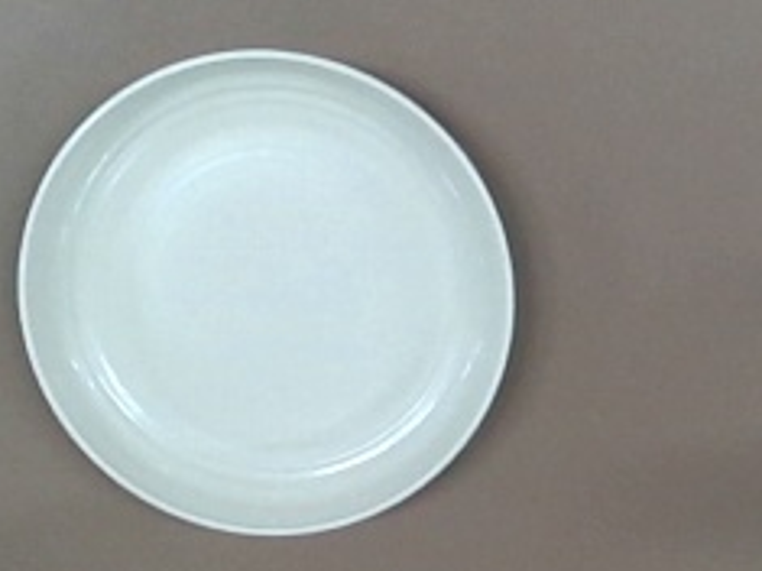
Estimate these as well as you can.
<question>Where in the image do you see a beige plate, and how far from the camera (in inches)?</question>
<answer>column 267, row 290, 20.5 inches</answer>
